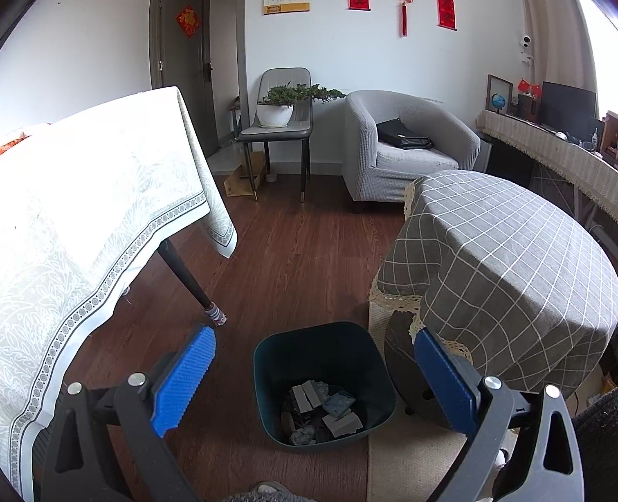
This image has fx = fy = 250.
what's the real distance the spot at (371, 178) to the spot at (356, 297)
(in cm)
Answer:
~60.8 cm
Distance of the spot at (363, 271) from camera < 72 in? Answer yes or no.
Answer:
yes
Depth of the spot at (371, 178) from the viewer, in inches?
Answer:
~46.0 in
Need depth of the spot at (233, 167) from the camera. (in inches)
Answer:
~83.0 in
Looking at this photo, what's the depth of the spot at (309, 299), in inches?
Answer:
~35.1 in
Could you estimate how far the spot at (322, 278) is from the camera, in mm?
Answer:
~976 mm
